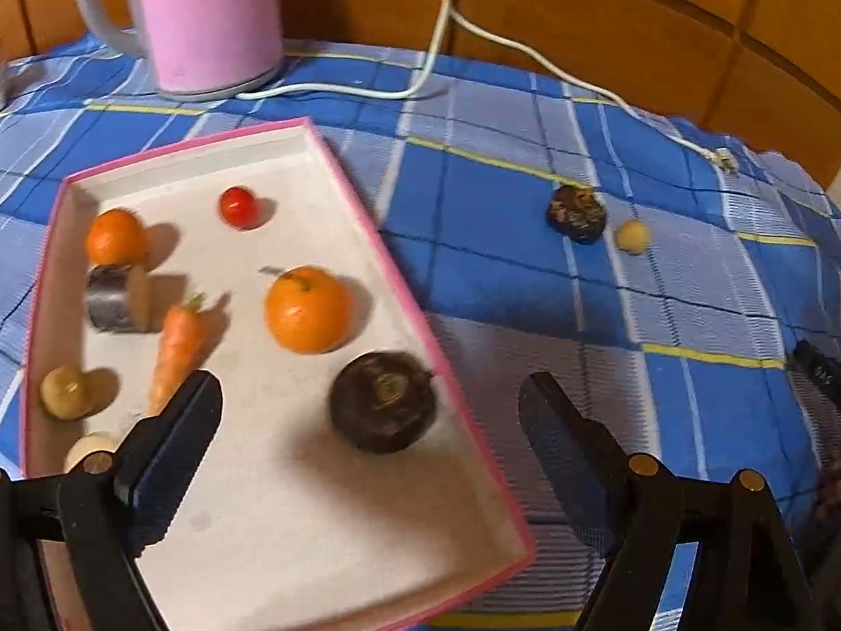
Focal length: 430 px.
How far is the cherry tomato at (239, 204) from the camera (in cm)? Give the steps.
Real span ≈ 2.5 cm
Endpoints: (239, 186), (239, 228)
Span in pixels = 228 - 186 = 42 px
Depth = focal length · real span / span in pixels = 430 · 2.5 / 42 = 25.6 cm
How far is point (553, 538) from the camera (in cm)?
14.2
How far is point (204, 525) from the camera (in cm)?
13.9
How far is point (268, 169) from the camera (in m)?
0.293
